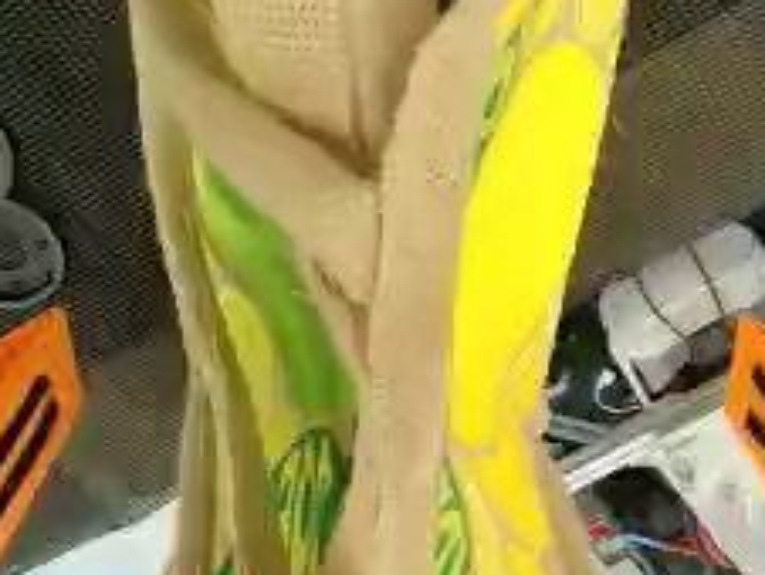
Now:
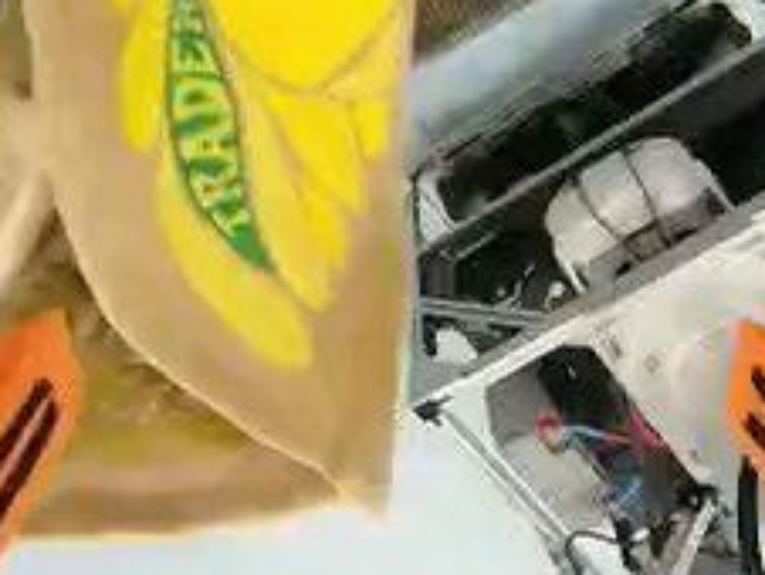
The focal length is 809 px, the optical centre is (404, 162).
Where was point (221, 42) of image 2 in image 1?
[456, 459]
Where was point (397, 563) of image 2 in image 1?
out of view
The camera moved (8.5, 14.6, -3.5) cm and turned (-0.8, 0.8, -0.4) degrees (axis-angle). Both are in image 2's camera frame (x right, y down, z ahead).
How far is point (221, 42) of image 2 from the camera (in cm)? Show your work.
In image 1: (456, 459)
Lens distortion: small
Without the rotation = (456, 459) rotated by (0.8, -0.8, 0.4) degrees = (442, 446)
Parallax in y = 446 - 42 = 404 px
Pixels from centre = 446 - 162 = 284 px
Depth = (focal length * move down - pixels from centre * move ahead) / parallax = (809 * 14.6 - 284 * (-3.5)) / 404 = (11811.4 - (-994)) / 404 = 12805.4 / 404 = 31.7 cm
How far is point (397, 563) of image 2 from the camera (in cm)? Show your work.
In image 1: out of view, so can't triangulate
Depth ≈ 171.9 cm
